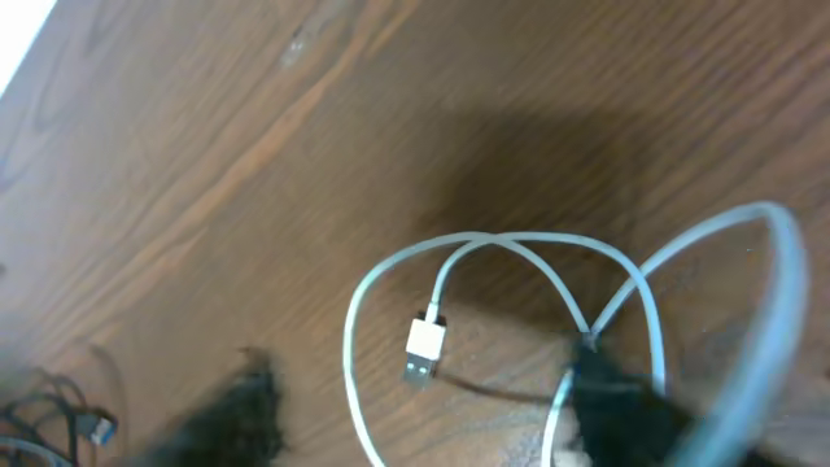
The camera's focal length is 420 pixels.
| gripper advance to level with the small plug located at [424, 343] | 2.7 inches |
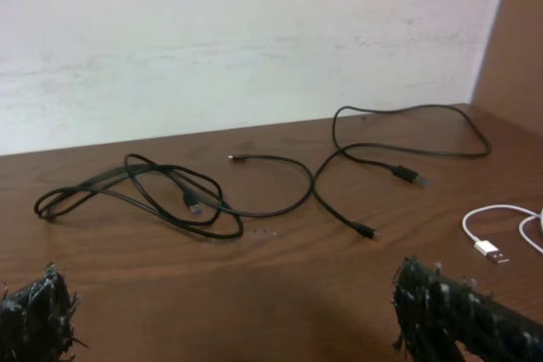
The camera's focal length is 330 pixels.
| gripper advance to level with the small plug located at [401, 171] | 13.0 inches |
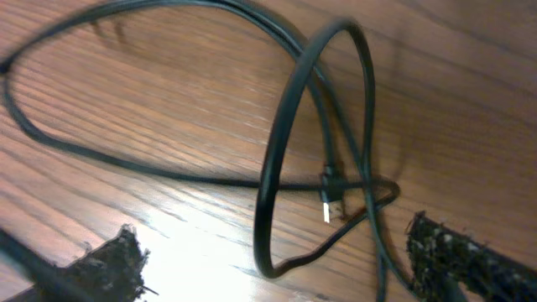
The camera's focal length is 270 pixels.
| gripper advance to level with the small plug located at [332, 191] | 3.0 inches |
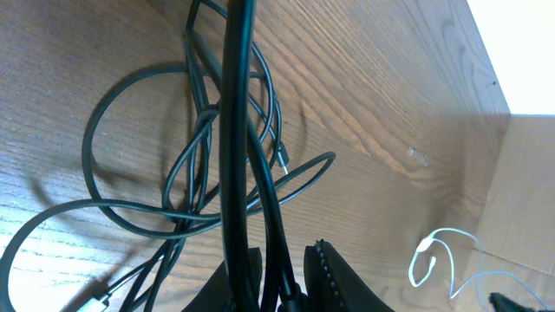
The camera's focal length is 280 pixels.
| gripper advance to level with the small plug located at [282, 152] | 7.0 inches |
